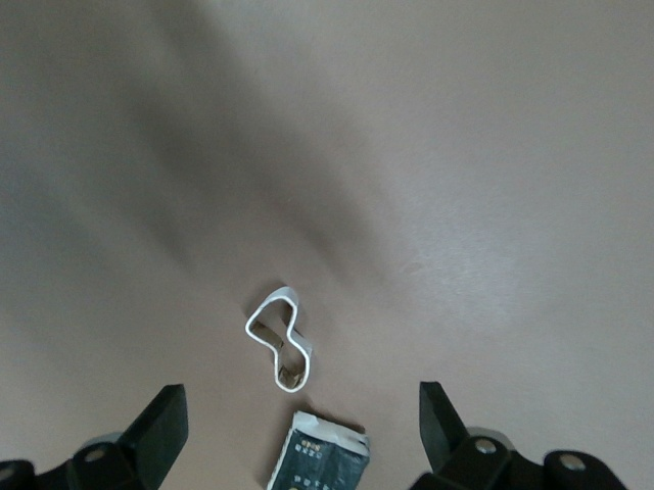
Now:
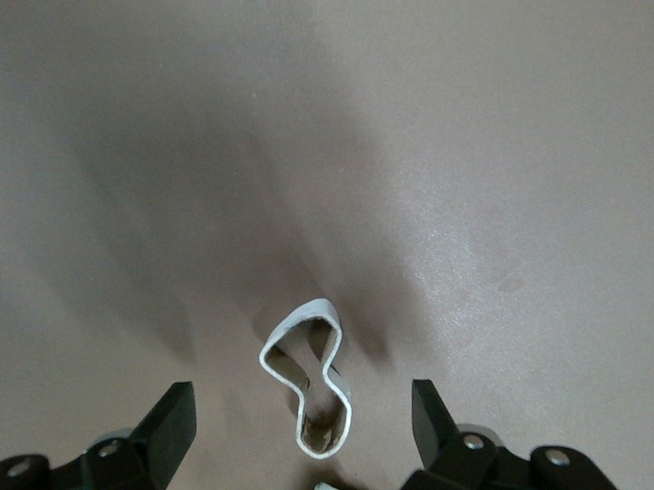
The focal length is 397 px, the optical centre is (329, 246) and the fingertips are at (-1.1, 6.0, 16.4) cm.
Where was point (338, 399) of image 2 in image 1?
[300, 352]
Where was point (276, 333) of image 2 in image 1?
[257, 311]
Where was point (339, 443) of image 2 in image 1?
[304, 380]
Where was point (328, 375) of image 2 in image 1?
[291, 336]
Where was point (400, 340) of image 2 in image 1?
[343, 309]
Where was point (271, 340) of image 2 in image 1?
[253, 315]
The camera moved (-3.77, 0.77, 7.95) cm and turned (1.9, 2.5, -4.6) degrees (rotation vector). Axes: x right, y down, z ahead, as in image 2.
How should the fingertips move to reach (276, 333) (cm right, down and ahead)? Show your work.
In image 1: (257, 311)
Lens distortion: small
With the camera's turn undone = (257, 311) rotated by (-1.9, -2.5, 4.6) degrees = (233, 318)
Parallax in x = 233 - 276 = -43 px
Pixels from centre = 233 - 329 = -96 px
Depth = (focal length * move right - pixels from centre * move ahead) / parallax = (397 * (-3.77) - (-96) * 7.95) / (-43) = (-1496.69 - (-763.2)) / (-43) = -733.49 / (-43) = 17.1 cm
Right of the camera = (x - centre x) * depth / focal length = (276 - 329) * 17.1 / 397 = -2.3 cm
Down from the camera = (y - centre y) * depth / focal length = (333 - 246) * 17.1 / 397 = 3.7 cm
Offset = (right, down, depth) - fingertips = (-2.3, 3.7, 17.1) - (-1.1, 6.0, 16.4) = (-1.2, -2.3, 0.7) cm
Between the fingers? no
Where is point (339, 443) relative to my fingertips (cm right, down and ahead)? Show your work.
In image 1: (304, 380)
Lens distortion: small
With the camera's turn undone = (304, 380) rotated by (-1.9, -2.5, 4.6) degrees = (275, 392)
Parallax in x = 275 - 339 = -64 px
Pixels from centre = 275 - 329 = -54 px
Depth = (focal length * move right - pixels from centre * move ahead) / parallax = (397 * (-3.77) - (-54) * 7.95) / (-64) = (-1496.69 - (-429.3)) / (-64) = -1067.39 / (-64) = 16.7 cm
Right of the camera = (x - centre x) * depth / focal length = (339 - 329) * 16.7 / 397 = 0.4 cm
Down from the camera = (y - centre y) * depth / focal length = (443 - 246) * 16.7 / 397 = 8.3 cm
Offset = (right, down, depth) - fingertips = (0.4, 8.3, 16.7) - (-1.1, 6.0, 16.4) = (1.5, 2.3, 0.3) cm
Between the fingers? no
